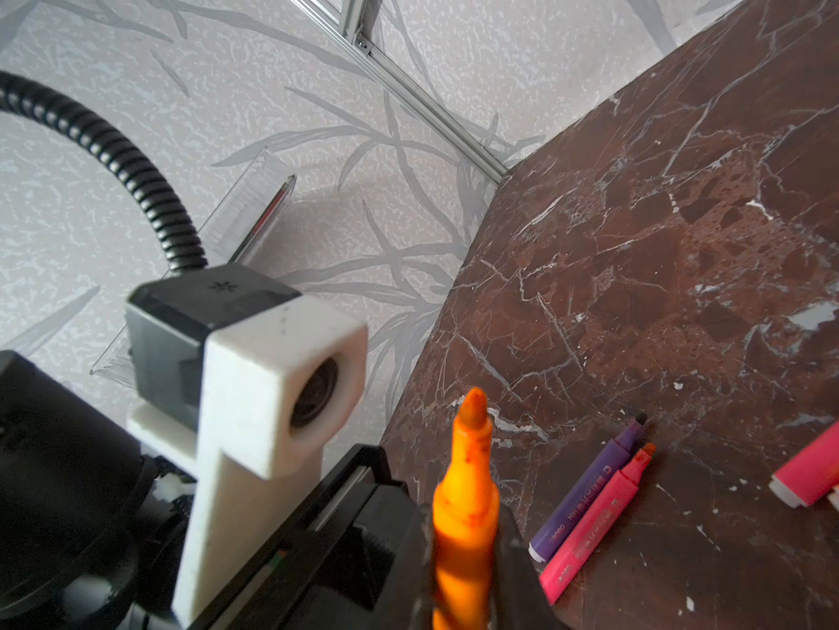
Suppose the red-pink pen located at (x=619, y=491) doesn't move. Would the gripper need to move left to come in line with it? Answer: no
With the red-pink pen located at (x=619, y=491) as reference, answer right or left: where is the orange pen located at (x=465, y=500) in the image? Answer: left
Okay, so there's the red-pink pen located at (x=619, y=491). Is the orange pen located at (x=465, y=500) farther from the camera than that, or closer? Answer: closer
